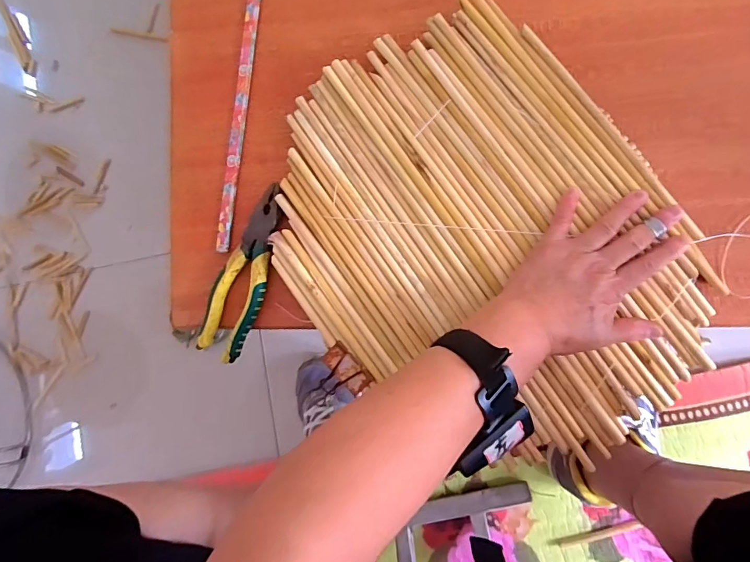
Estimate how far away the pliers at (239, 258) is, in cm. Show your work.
Opposite edges: (278, 183), (203, 349)
True size parallel to the image plane ≈ 19.1 cm
Apparent size = √((278 - 203)² + (349 - 183)²) = 182 px
Focal length ≈ 420 px
Distance = focal length · true size / apparent size = 420 · 19.1 / 182 = 44.1 cm
